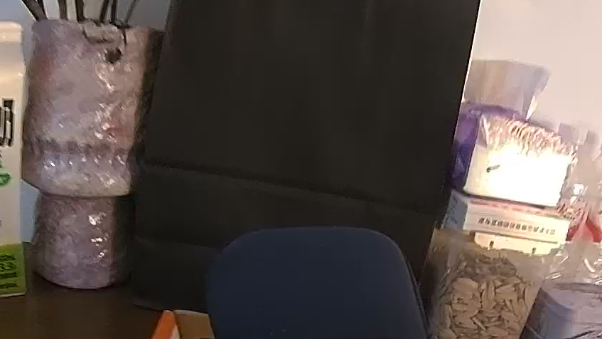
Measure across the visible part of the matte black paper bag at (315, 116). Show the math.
Real size ≈ 25.4 cm
Edges: (153, 88), (451, 141)
Size in pixels = sqrt((451 - 153)^2 + (141 - 88)^2) = 303 px
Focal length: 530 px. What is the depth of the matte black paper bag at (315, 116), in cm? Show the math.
Distance from the camera = focal length * real size / size in pixels = 530 * 25.4 / 303 = 44.4 cm
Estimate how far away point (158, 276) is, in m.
0.46
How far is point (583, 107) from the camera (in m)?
0.56
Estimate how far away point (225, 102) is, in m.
0.43
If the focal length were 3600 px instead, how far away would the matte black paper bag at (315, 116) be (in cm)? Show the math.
Distance from the camera = focal length * real size / size in pixels = 3600 * 25.4 / 303 = 301.8 cm
